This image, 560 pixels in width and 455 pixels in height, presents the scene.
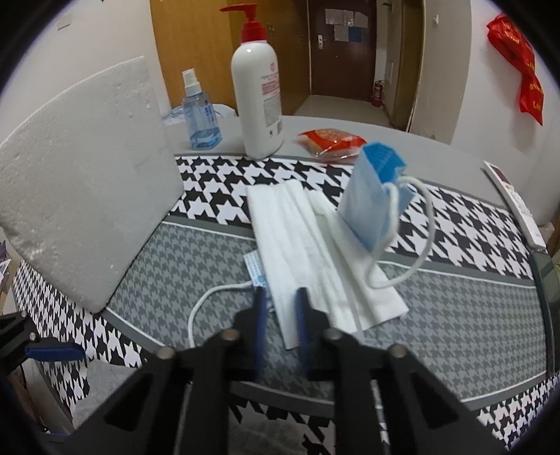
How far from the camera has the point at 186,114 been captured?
0.251 metres

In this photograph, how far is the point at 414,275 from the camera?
0.140 meters

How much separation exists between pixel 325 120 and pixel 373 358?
0.366 meters

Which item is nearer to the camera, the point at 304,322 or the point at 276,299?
the point at 304,322

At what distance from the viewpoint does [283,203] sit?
0.163 m

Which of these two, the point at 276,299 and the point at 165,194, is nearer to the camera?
the point at 276,299

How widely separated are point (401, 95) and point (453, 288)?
2.659m

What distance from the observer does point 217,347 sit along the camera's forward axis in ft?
0.228

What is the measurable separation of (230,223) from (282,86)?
7.120ft

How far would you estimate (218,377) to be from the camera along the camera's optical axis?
55mm

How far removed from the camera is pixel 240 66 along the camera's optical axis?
6.42 inches

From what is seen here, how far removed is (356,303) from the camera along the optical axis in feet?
0.415

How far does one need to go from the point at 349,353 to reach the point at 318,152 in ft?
0.734

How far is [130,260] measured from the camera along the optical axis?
16.1 cm

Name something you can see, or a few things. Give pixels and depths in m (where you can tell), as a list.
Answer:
- white face mask (300, 245): 0.146 m
- folded blue mask (370, 195)

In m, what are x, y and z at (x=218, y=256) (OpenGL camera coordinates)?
(-0.049, -0.014, -0.165)

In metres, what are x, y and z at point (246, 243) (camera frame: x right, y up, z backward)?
(-0.027, -0.004, -0.172)

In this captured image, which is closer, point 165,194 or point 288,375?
point 288,375
